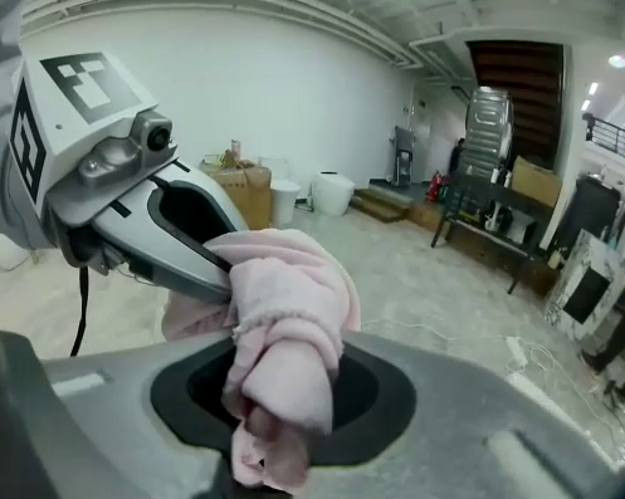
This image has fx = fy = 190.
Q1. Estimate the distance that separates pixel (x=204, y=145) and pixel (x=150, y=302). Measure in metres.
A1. 1.67 m

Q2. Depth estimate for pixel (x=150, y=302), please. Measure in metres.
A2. 0.93 m

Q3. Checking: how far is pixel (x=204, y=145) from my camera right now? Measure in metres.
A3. 1.67 m

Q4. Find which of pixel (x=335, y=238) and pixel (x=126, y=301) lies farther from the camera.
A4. pixel (x=335, y=238)

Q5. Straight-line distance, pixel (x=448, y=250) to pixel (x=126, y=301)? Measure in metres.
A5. 2.96 m

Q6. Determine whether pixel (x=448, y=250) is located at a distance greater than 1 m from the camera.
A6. yes

